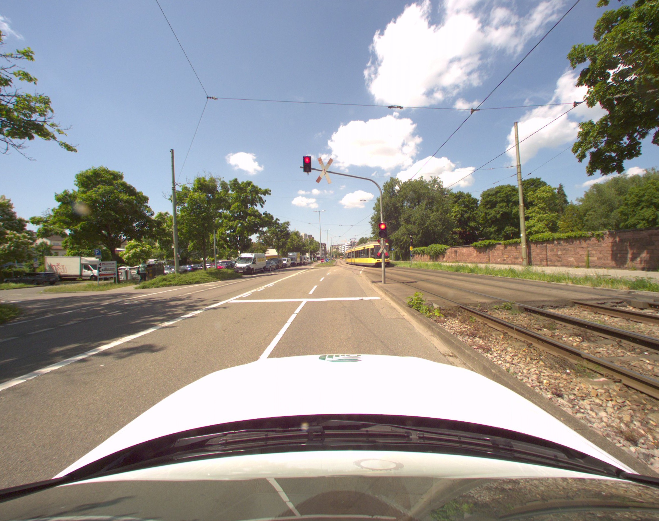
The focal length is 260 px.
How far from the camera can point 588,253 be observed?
1465cm

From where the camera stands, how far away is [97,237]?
20.9 meters

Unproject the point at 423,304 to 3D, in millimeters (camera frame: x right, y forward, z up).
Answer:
(2661, 7278, -1212)

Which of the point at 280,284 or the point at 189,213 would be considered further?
the point at 189,213

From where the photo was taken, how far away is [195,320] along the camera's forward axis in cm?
668

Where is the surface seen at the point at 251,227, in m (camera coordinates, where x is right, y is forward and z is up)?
(-9.71, 32.66, 4.15)

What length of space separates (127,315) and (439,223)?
50432mm

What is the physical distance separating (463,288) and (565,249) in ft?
38.9

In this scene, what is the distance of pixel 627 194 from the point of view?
5388 cm

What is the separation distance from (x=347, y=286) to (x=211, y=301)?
6377 millimetres

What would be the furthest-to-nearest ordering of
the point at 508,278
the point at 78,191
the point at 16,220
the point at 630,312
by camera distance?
the point at 16,220
the point at 78,191
the point at 508,278
the point at 630,312

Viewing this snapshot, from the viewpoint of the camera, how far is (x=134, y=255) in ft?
157

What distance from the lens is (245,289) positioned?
13.7m

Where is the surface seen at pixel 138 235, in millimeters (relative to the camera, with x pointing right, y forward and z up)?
(-18697, 25998, 2416)

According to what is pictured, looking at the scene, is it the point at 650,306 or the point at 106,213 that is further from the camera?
the point at 106,213

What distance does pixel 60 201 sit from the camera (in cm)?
1979

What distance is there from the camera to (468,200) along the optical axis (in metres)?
74.6

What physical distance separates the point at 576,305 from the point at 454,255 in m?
27.2

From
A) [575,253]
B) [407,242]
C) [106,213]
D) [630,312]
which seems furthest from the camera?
[407,242]

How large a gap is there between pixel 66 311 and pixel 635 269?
24.9 m

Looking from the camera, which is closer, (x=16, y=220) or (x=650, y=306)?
(x=650, y=306)

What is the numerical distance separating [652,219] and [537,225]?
20241 millimetres

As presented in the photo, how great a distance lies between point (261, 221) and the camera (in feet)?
107
